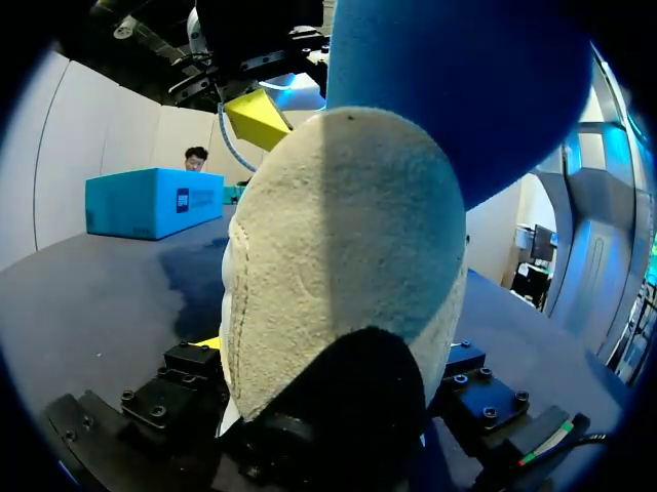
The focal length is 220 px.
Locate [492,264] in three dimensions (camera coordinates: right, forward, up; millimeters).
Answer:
(2054, 2118, -176)

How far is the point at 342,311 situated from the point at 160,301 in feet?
0.643

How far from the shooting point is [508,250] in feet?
6.710

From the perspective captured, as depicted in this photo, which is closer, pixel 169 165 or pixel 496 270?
pixel 169 165

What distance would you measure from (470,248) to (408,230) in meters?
2.643

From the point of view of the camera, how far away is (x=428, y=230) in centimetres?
4.6

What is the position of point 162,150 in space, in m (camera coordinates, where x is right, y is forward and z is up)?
(-1.893, 1.773, 1.165)

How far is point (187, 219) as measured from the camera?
17.43 inches

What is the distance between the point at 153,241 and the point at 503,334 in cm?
55.2

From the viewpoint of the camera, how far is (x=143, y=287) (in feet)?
0.554

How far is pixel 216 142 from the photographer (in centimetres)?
229.7

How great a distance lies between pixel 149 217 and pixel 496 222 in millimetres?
2916

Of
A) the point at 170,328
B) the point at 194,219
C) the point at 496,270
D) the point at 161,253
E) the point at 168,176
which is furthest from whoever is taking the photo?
the point at 496,270

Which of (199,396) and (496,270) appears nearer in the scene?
(199,396)

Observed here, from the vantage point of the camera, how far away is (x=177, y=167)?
2.023 m

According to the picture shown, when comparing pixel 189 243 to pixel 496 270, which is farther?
pixel 496 270

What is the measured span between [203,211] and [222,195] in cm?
14.6

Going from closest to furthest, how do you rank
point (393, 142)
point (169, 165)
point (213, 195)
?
1. point (393, 142)
2. point (213, 195)
3. point (169, 165)

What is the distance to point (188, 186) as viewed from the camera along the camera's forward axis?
16.57 inches

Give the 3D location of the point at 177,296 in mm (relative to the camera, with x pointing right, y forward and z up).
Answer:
(-145, 171, -45)

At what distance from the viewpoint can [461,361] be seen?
2.44 inches

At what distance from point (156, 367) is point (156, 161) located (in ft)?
8.878

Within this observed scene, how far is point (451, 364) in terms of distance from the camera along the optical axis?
0.204 feet
